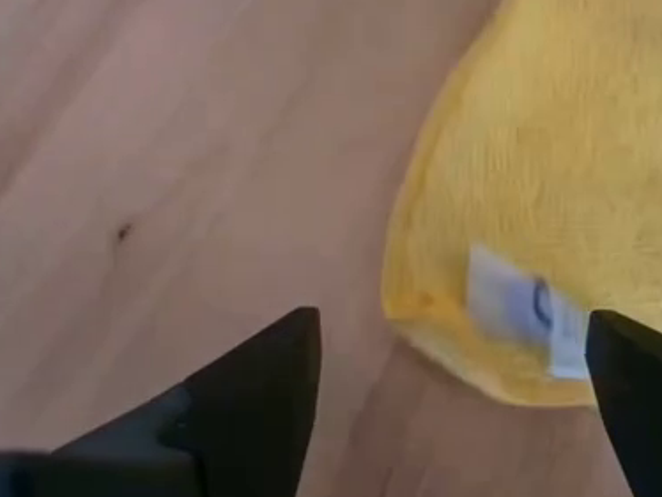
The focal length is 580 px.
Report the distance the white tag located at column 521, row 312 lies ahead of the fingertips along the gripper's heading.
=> 1.5 centimetres
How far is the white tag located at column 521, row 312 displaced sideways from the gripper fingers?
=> Right by 1.4 centimetres
